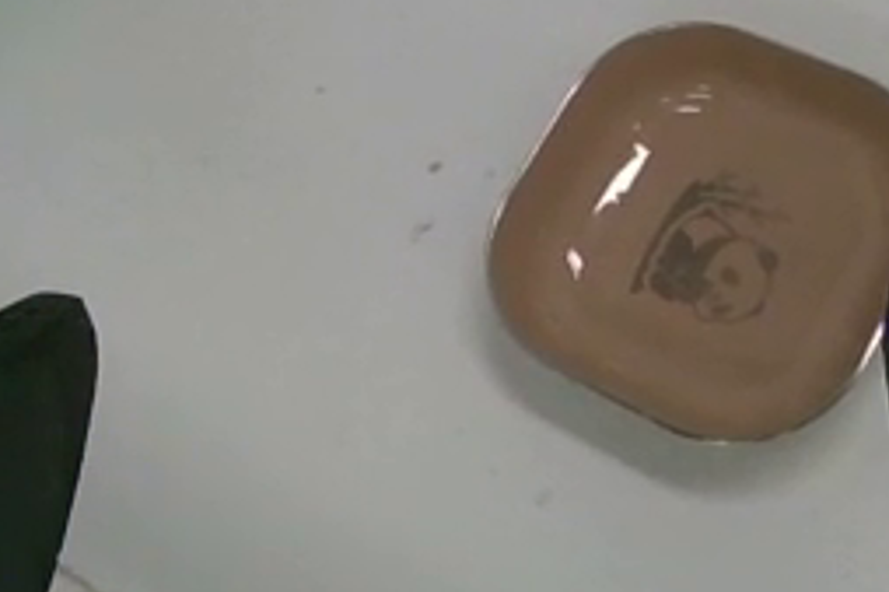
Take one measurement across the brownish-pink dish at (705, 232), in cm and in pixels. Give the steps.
Actual span ≈ 14.4 cm
Edges: (623, 405), (802, 56)
Apparent span = sqrt((802 - 623)^2 + (405 - 56)^2) = 392 px
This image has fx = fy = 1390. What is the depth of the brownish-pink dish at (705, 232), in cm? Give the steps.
Depth = focal length * actual span / apparent span = 1390 * 14.4 / 392 = 51.1 cm
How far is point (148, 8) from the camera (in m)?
0.643
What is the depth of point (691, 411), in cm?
47.4
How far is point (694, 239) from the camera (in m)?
0.510
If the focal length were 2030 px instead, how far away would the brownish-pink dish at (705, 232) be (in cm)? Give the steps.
Depth = focal length * actual span / apparent span = 2030 * 14.4 / 392 = 74.6 cm
